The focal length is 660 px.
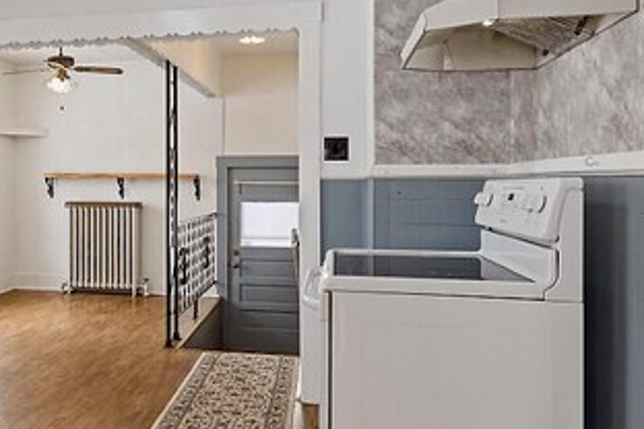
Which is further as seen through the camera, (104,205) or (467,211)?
(104,205)

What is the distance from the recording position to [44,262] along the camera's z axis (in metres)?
6.96

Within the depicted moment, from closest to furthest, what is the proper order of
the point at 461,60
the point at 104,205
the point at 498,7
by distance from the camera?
the point at 498,7 → the point at 461,60 → the point at 104,205

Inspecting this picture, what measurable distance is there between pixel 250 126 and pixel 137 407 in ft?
13.2

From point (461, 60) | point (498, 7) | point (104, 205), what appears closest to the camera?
point (498, 7)

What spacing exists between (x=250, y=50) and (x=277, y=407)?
168 inches

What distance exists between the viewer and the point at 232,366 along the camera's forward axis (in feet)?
13.5

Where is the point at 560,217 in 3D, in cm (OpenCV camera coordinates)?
(57, 1, 175)

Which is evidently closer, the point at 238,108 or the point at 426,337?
the point at 426,337

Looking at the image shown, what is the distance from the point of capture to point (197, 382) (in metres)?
3.78

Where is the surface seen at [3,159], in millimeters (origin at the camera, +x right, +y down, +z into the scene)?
(-3455, -595, 6691)

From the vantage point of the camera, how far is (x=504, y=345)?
5.92 feet

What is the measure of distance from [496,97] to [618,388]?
137cm

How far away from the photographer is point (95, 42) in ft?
11.6

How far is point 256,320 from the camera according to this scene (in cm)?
674

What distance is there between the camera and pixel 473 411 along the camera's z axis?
1.81m

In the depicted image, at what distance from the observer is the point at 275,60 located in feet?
22.5

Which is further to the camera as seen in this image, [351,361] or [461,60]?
[461,60]

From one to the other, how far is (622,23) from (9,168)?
656 centimetres

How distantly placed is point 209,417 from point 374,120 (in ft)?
5.35

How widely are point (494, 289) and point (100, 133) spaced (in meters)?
5.97

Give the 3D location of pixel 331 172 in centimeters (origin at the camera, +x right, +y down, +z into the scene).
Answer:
(3, -22, 345)

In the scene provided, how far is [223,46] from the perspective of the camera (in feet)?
21.3
